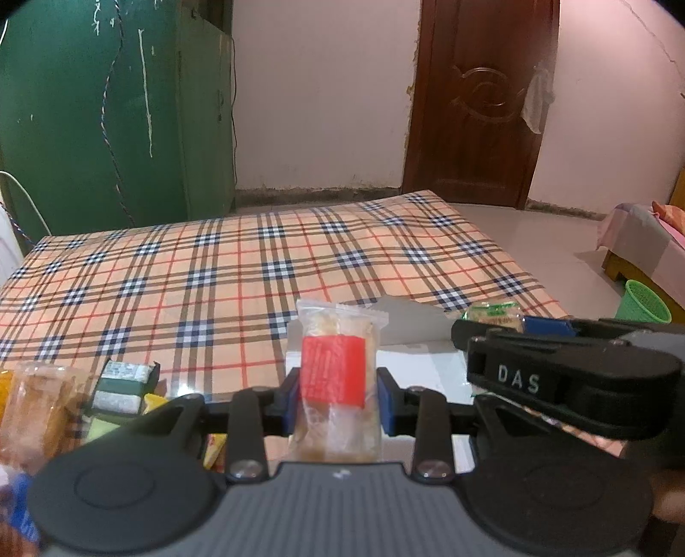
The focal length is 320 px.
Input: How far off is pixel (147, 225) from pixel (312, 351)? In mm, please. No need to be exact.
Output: 686 mm
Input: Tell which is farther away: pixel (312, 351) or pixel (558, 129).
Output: Pixel (558, 129)
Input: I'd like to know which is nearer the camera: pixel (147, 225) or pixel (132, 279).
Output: Pixel (132, 279)
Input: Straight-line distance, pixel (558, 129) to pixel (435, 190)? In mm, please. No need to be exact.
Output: 1026 mm
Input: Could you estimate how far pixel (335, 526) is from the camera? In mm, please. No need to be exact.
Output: 44 mm
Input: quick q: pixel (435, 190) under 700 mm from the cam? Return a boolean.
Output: False
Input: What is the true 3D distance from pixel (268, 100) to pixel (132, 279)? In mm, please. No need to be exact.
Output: 1192 mm
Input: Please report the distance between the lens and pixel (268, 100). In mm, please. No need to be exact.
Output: 1189 mm
